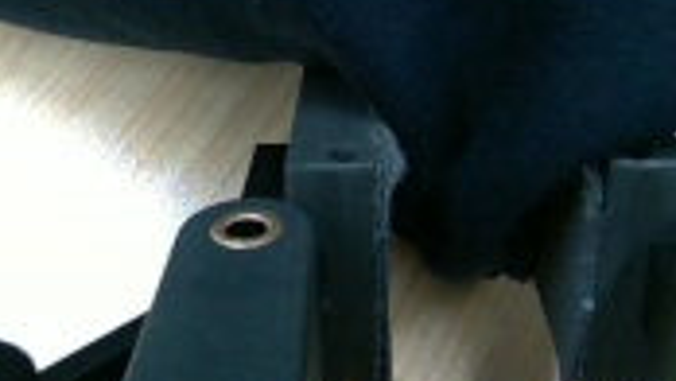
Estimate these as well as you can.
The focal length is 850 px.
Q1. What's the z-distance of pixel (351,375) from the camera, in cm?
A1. About 8.4 centimetres

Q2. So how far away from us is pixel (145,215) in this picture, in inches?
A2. About 4.6 inches

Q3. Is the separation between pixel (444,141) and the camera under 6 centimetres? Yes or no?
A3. No

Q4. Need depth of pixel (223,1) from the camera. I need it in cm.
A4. About 8.6 centimetres

